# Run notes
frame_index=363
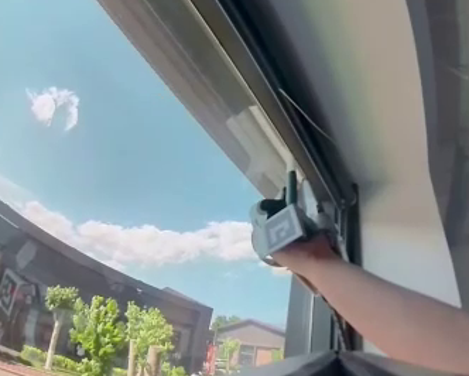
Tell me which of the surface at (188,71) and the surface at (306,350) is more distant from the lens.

surface at (188,71)

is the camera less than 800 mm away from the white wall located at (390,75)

Yes.

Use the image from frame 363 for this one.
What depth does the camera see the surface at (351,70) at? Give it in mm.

437

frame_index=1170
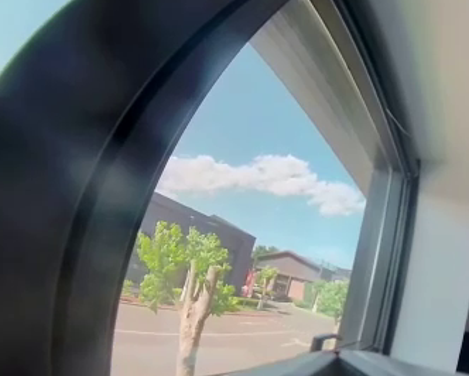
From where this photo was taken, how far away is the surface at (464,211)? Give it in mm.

465

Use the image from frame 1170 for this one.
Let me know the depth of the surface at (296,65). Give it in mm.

544

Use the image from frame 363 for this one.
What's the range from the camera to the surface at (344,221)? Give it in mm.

543

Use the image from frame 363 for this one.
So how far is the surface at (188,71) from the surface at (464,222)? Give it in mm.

1506

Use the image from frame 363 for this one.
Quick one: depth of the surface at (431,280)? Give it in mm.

311

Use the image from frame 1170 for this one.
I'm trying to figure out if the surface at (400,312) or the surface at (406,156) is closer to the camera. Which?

surface at (400,312)

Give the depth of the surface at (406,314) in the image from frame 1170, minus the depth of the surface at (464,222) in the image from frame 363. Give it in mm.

-326

